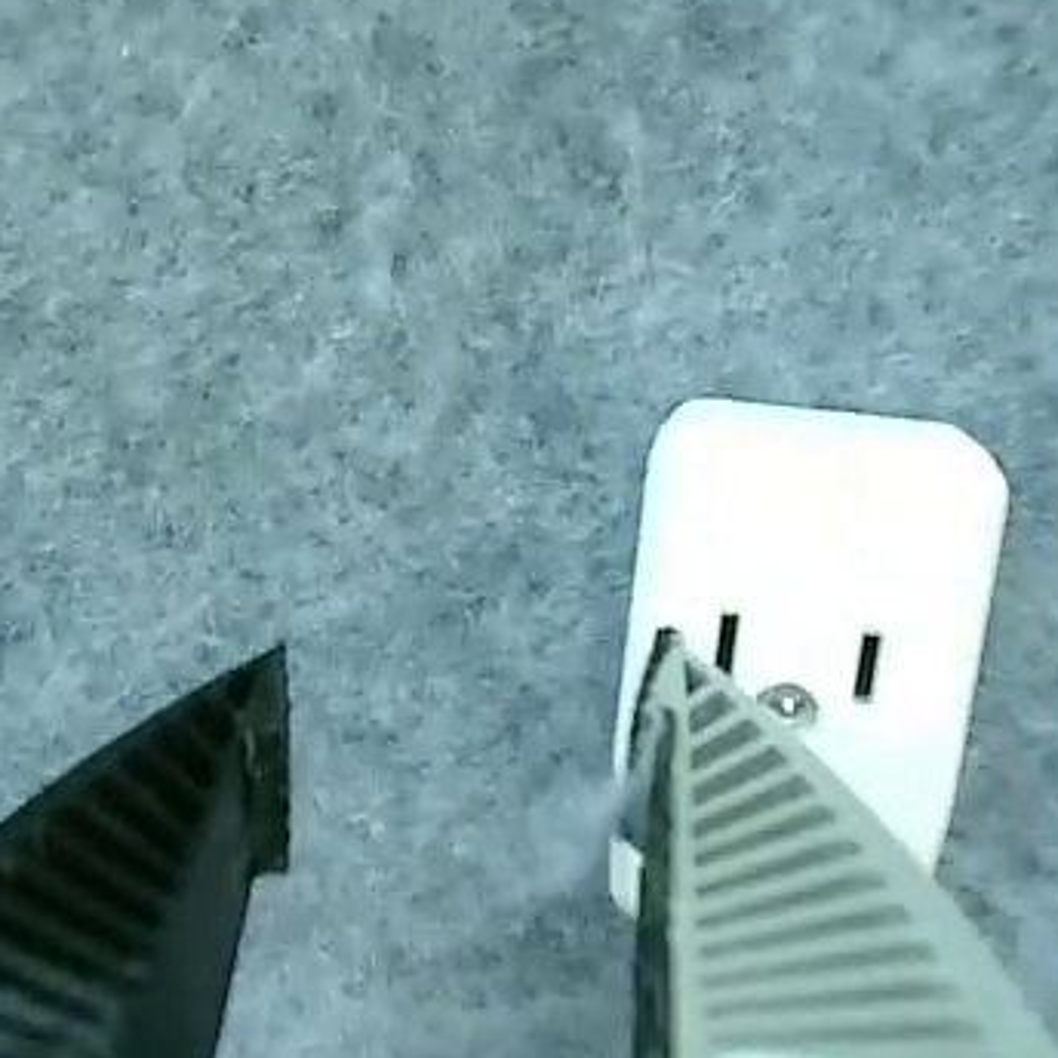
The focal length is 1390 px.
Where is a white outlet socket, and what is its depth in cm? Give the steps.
Pixel: (825, 576)
Endpoints: (633, 591), (978, 653)
Span in the image = √((978 - 633)² + (653 - 591)²) = 351 px
Real span ≈ 3.3 cm
Distance from the camera = focal length · real span / span in the image = 1390 · 3.3 / 351 = 13.1 cm
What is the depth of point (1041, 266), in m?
0.133
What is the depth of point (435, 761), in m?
0.150
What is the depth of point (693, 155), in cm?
13.4
